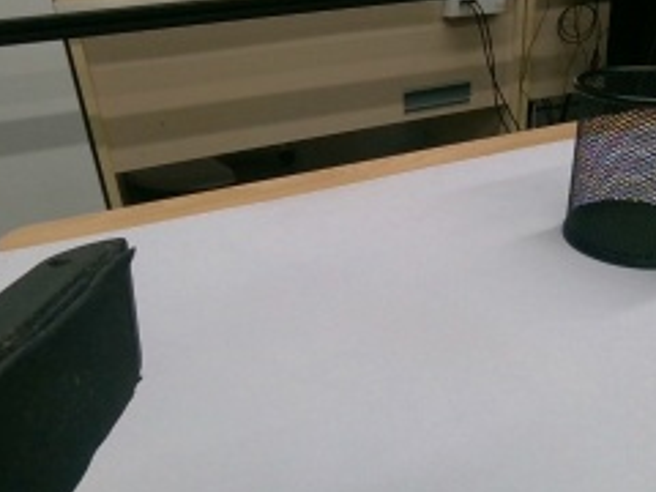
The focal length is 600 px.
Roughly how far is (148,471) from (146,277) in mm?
158

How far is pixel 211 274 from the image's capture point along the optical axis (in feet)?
1.198

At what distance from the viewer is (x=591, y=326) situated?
11.39 inches

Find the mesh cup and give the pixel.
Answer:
[651, 165]

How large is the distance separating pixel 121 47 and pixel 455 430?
130.1 cm

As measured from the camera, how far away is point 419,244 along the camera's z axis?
38.1 cm

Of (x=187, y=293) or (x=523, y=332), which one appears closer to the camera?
(x=523, y=332)

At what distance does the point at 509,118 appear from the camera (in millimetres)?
1739

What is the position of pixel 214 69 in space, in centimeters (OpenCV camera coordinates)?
(-26.9, -42.1, 141.2)

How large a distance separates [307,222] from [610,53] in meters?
1.320

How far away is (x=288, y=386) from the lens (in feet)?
0.883

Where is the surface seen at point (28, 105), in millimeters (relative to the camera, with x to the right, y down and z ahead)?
(-641, -303, 1283)

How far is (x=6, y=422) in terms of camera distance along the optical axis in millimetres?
63

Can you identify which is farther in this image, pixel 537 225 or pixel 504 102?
pixel 504 102

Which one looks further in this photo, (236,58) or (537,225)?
(236,58)

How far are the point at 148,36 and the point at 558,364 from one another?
4.217ft

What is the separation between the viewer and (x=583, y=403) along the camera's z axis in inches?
9.62

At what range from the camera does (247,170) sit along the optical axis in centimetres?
211.9
